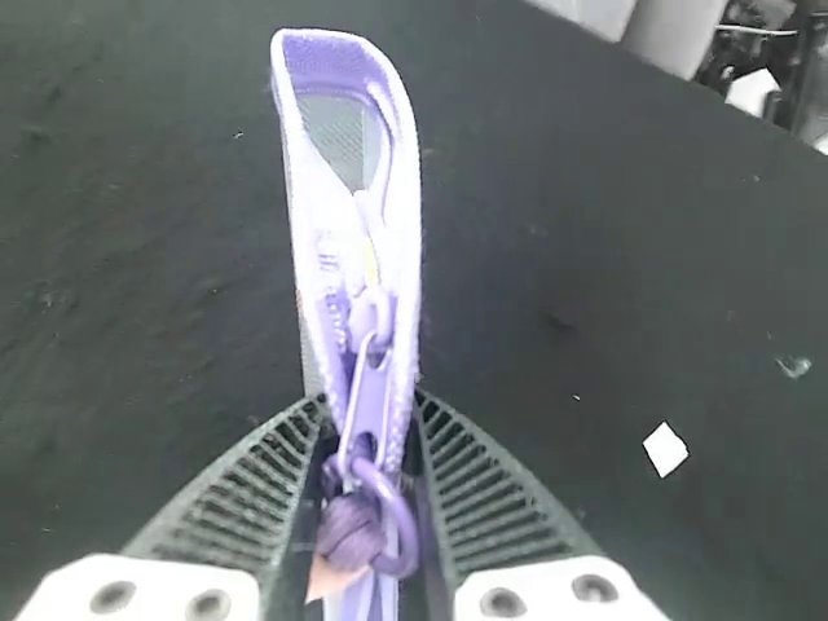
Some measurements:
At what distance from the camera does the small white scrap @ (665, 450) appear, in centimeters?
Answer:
about 34.6 cm
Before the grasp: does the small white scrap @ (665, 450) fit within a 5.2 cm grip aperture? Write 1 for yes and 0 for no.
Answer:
1
